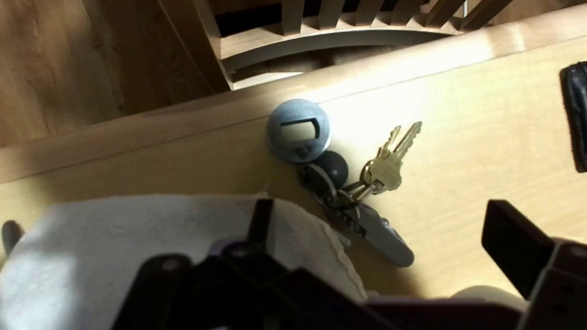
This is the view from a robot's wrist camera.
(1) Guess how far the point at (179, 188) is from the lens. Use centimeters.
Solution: Roughly 27.7 centimeters from the viewpoint.
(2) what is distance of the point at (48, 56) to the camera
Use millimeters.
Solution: 1091 millimeters, roughly.
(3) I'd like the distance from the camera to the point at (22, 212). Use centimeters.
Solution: Roughly 27.2 centimeters.
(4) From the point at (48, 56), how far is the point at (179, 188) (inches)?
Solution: Roughly 41.5 inches in a straight line.
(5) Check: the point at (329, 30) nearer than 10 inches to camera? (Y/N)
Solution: N
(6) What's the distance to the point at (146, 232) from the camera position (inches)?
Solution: The point at (146, 232) sits about 7.6 inches away.
